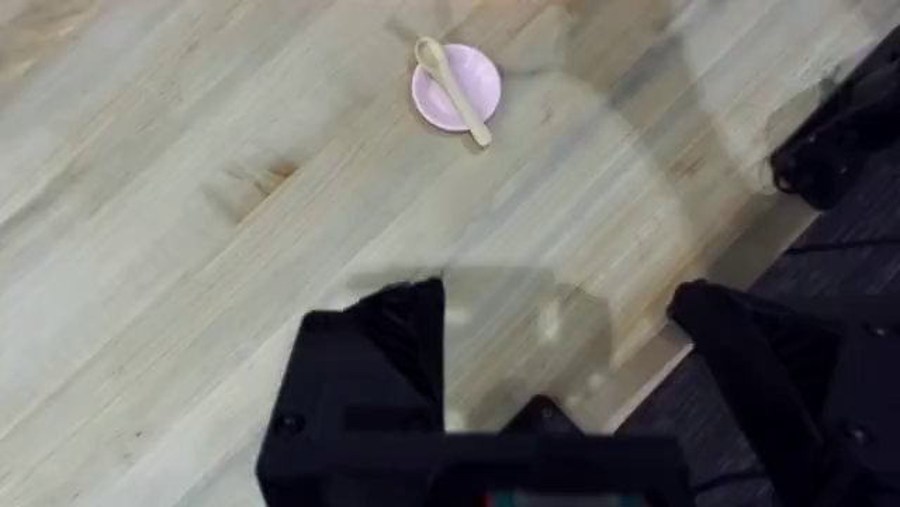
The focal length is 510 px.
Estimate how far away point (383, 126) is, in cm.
45.7
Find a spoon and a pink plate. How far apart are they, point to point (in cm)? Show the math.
Spoon: pixel (429, 49), depth ≈ 45.3 cm
Pink plate: pixel (476, 72), depth ≈ 45.9 cm
Gap across the image ≈ 4.5 cm
Depth gap = 45.9 - 45.3 = 0.6 cm
Distance = √(gap across the image² + depth gap²) = √(4.5² + 0.6²) = 4.5 cm
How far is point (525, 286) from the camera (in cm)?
45.2
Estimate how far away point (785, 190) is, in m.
0.469
